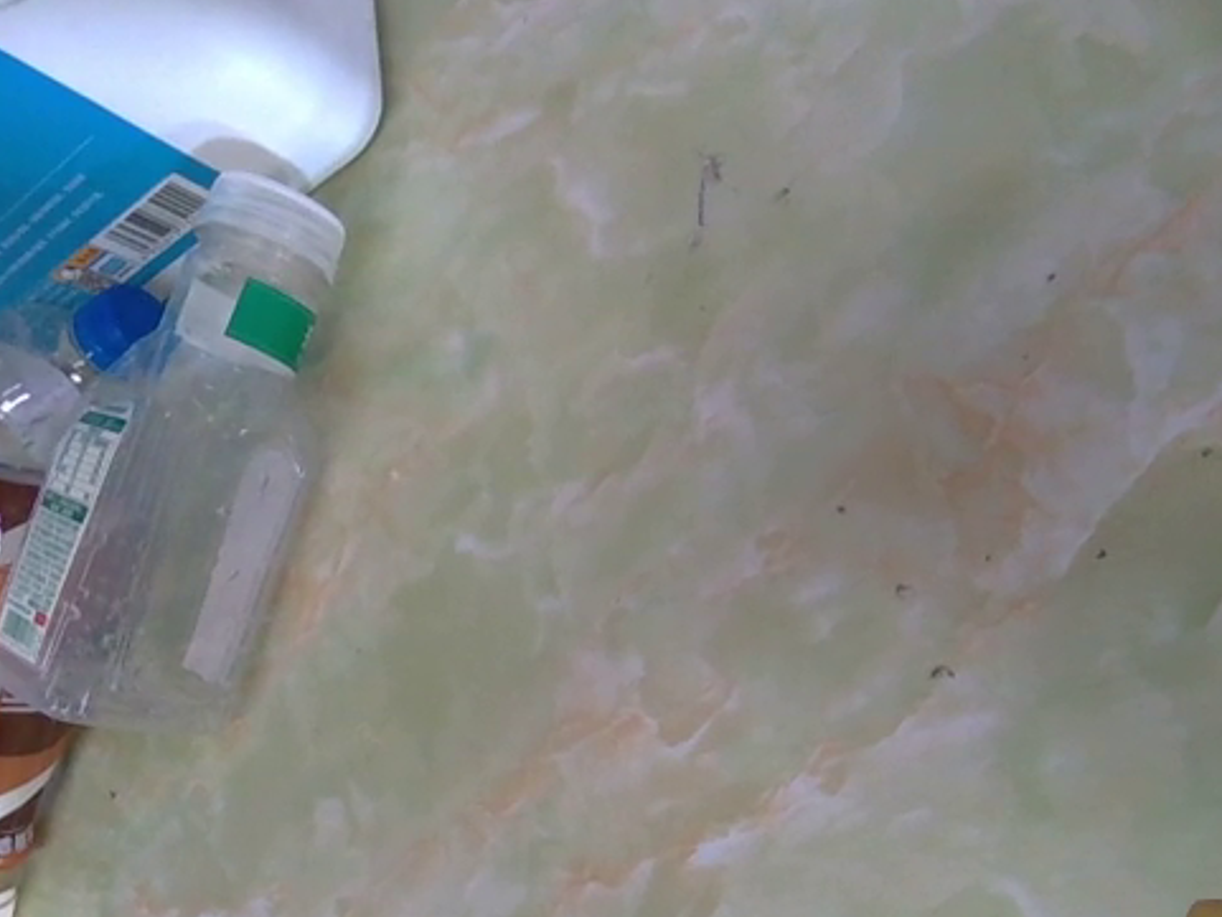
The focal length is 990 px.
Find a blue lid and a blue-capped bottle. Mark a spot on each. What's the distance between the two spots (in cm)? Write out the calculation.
Blue lid: at (125, 313), depth ~ 33.7 cm
Blue-capped bottle: at (1, 397), depth ~ 34.4 cm
Difference in the image plane ~ 5.5 cm
Depth difference = 34.4 - 33.7 = 0.7 cm
Distance = sqrt(difference in the image plane**2 + depth difference**2) = sqrt(5.5**2 + 0.7**2) = 5.5 cm
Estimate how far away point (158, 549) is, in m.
0.274
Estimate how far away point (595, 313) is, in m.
0.263
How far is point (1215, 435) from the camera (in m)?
0.178
